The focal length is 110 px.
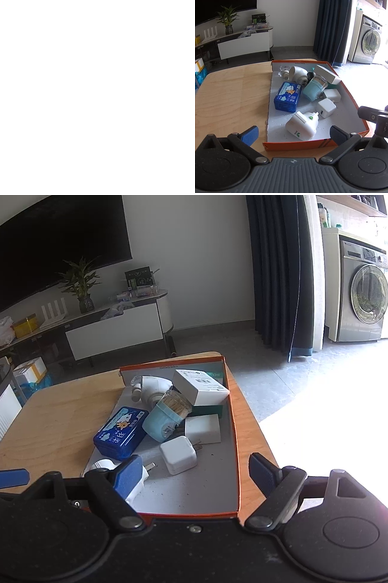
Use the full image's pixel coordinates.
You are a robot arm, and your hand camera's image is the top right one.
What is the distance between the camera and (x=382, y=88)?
1.134 m

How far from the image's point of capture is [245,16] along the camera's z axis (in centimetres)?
110.8

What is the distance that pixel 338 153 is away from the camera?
0.064 meters

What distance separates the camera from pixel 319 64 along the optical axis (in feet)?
1.376

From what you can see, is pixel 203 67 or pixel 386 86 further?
pixel 386 86

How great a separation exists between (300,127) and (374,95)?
3.982 feet

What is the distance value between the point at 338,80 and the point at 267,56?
51.50 inches

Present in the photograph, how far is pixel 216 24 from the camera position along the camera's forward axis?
39.29 inches

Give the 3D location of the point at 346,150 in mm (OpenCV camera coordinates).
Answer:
(39, 38, 66)

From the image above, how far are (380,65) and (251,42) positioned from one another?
2424mm

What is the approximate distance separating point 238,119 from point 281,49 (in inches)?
62.32

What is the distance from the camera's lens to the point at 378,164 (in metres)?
0.042

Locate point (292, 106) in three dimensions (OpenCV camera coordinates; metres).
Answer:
(0.003, 0.024, 0.261)

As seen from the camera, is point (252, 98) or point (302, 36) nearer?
point (252, 98)

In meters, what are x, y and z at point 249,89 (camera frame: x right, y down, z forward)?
(-0.134, -0.022, 0.336)

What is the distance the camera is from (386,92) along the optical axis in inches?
42.53

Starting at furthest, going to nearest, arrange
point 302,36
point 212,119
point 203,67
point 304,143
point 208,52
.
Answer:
1. point 302,36
2. point 208,52
3. point 203,67
4. point 212,119
5. point 304,143

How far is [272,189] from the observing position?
0.120 feet

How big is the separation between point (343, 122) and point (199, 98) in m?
0.475

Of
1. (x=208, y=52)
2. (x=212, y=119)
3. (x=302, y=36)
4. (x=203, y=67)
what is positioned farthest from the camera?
(x=302, y=36)

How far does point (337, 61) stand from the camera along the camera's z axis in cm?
125.1

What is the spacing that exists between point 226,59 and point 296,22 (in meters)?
1.109

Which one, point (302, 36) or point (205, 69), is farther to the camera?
point (302, 36)
